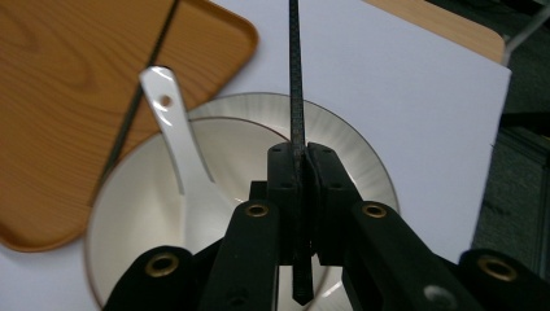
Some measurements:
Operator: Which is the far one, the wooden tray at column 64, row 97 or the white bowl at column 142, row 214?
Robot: the wooden tray
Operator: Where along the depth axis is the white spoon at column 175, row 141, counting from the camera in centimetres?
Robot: 14.9 cm
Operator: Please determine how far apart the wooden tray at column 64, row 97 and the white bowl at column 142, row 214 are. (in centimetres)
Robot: 14.8 cm
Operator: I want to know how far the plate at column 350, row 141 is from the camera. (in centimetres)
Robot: 21.6 cm
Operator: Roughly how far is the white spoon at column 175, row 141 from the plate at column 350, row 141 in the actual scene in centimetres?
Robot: 12.9 cm
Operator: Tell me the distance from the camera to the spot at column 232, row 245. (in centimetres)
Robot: 6.0 cm
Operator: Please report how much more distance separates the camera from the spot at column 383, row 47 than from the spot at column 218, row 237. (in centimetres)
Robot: 14.2 cm
